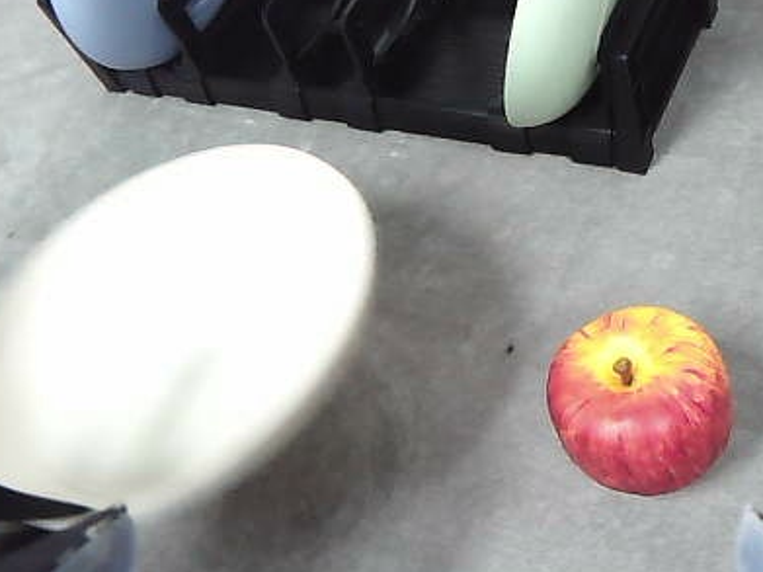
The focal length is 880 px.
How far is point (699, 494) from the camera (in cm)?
36.5
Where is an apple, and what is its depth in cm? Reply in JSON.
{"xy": [639, 393], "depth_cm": 32.5}
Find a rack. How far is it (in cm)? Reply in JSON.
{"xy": [373, 45], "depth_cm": 51.0}
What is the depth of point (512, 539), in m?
0.378
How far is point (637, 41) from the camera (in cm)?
39.7
